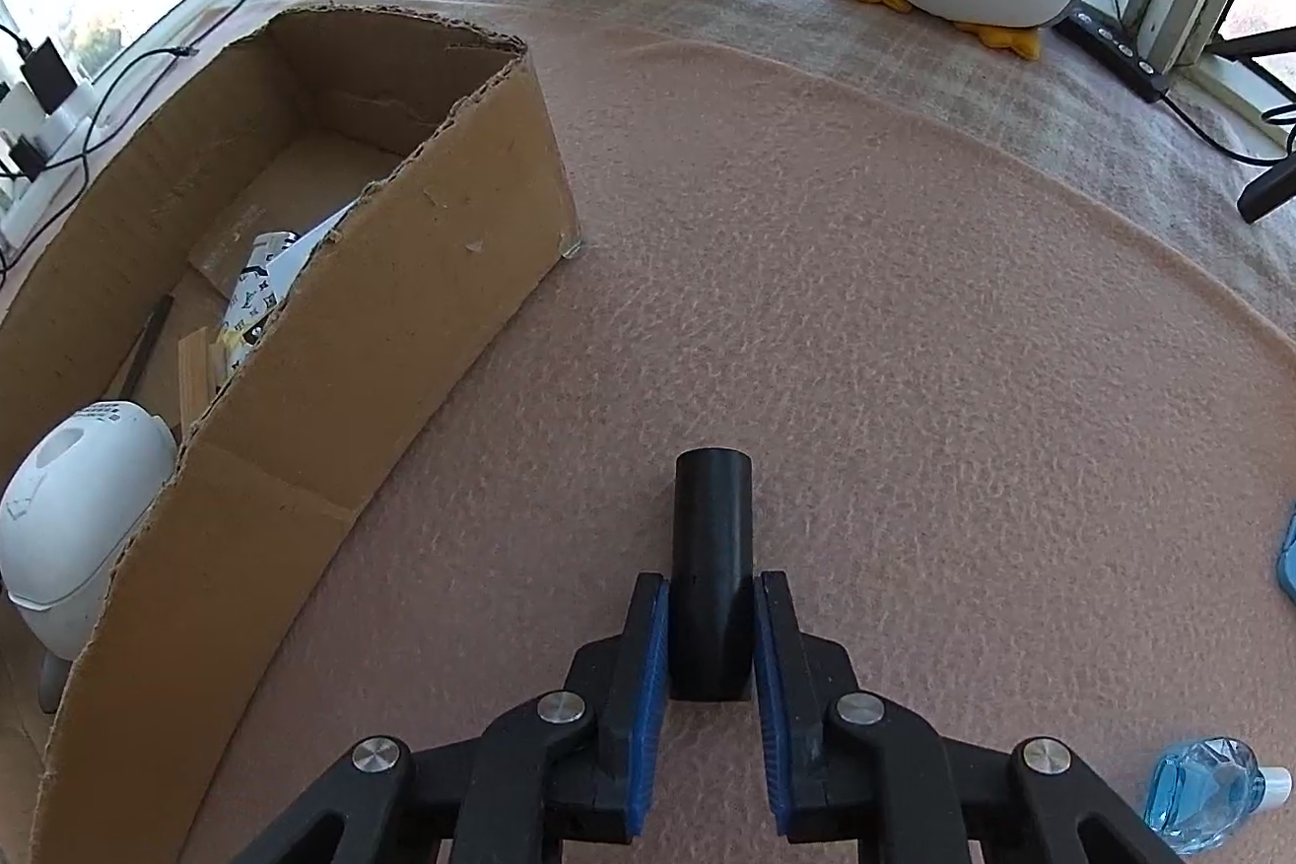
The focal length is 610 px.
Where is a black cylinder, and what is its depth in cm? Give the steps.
Pixel: (711, 566)
Endpoints: (711, 447), (711, 701)
Apparent span = 701 - 447 = 254 px
Actual span: about 5.2 cm
Distance from the camera = focal length * actual span / apparent span = 610 * 5.2 / 254 = 12.5 cm
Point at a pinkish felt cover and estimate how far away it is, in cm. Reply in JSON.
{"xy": [952, 341], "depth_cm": 15.2}
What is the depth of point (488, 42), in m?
0.113
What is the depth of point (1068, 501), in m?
0.134
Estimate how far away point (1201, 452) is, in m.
0.137
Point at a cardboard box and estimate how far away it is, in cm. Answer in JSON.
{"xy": [333, 380], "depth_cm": 10.3}
